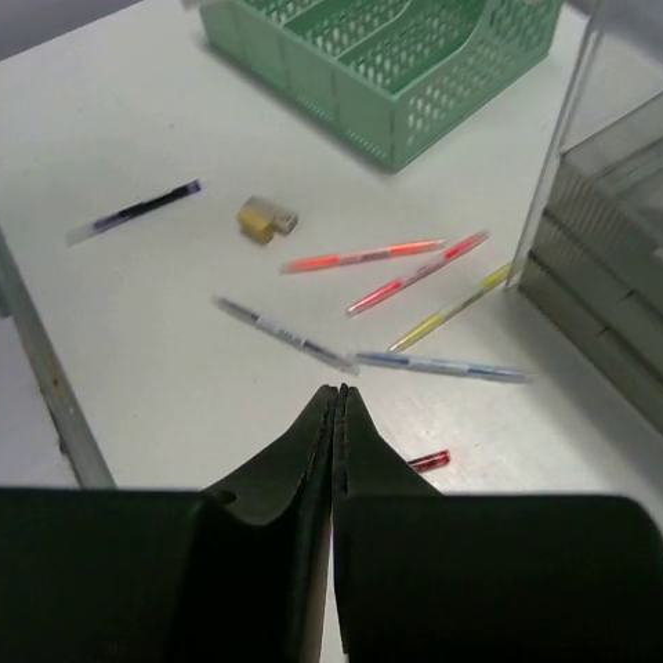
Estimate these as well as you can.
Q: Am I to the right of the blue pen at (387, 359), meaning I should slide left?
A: no
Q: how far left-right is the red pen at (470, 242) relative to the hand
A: right: 10.4 cm
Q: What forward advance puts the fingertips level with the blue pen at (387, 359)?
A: 19.1 cm
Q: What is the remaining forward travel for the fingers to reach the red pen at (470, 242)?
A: 30.7 cm
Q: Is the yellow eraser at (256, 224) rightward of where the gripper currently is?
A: no
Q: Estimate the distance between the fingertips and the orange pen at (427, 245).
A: 37.6 cm
